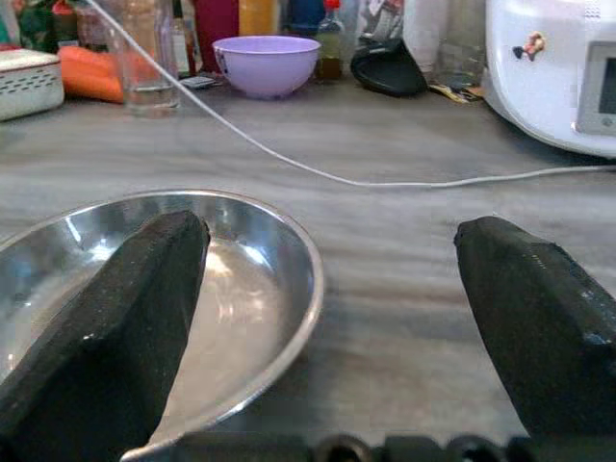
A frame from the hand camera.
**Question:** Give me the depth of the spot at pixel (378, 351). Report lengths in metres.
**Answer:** approximately 0.160 m

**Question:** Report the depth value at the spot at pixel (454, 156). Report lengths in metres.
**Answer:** approximately 0.334 m

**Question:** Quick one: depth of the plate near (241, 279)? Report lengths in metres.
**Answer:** approximately 0.192 m

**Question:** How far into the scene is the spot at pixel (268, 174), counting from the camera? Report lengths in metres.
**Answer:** approximately 0.303 m

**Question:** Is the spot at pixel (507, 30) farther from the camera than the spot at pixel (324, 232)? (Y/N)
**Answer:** Y

